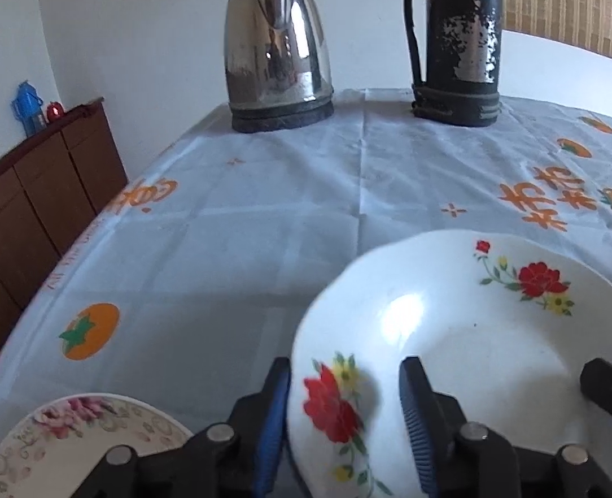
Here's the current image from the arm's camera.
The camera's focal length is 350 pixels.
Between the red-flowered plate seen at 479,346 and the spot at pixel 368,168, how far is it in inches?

8.9

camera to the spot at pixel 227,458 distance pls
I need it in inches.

2.7

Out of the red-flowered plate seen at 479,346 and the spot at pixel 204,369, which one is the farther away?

spot at pixel 204,369

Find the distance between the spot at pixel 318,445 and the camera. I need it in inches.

3.6

